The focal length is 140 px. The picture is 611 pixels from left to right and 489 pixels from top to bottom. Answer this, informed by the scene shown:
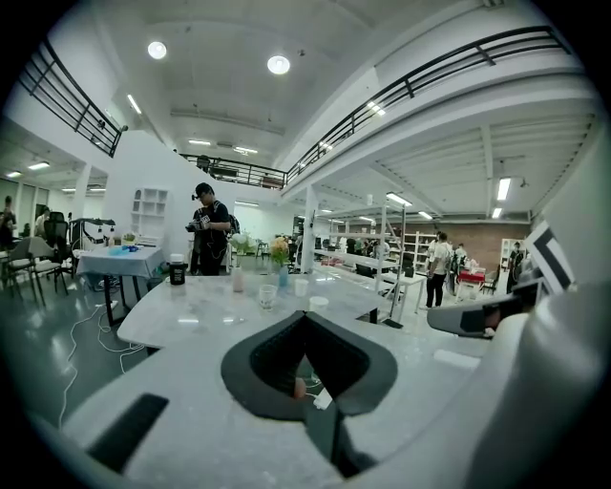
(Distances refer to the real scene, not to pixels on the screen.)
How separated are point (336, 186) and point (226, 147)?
191.48 inches

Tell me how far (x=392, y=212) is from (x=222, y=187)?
4069 mm

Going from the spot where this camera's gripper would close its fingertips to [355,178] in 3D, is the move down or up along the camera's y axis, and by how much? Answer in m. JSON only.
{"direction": "up", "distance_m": 1.587}

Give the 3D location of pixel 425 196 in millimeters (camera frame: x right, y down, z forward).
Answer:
(3699, -1373, 3617)

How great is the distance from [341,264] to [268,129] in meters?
6.120

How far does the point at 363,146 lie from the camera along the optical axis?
6.495 ft

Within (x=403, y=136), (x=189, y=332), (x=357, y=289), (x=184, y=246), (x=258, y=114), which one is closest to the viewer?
(x=189, y=332)

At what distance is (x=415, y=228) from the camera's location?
541.7 cm

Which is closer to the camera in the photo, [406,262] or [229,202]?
[406,262]

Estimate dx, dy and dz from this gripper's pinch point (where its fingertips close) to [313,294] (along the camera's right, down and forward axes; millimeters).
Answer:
(34, 241, 643)

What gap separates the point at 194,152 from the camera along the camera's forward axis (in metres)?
4.417

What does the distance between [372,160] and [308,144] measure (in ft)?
12.484

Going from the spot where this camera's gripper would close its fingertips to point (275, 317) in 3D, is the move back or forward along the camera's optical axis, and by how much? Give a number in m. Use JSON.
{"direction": "forward", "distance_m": 0.384}

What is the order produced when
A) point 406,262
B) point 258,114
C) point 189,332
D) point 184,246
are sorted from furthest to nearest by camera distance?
1. point 258,114
2. point 184,246
3. point 406,262
4. point 189,332

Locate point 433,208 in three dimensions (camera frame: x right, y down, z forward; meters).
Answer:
(4.606, -1.147, 4.126)

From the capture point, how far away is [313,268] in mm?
3490

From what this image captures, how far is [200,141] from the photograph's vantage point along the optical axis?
446.9cm

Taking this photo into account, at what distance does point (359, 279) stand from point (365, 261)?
0.627 m

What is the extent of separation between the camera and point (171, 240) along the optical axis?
2.774m

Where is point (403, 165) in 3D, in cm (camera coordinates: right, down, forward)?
(197.2, -151.6, 240.2)

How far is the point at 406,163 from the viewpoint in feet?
7.563

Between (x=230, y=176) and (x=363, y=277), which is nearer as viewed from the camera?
(x=363, y=277)

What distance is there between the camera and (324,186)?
407.9 centimetres

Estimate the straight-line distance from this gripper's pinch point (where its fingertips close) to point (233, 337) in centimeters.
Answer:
39.7

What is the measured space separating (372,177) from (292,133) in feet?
12.953

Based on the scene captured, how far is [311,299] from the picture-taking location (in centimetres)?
52.4

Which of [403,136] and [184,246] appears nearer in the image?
[403,136]
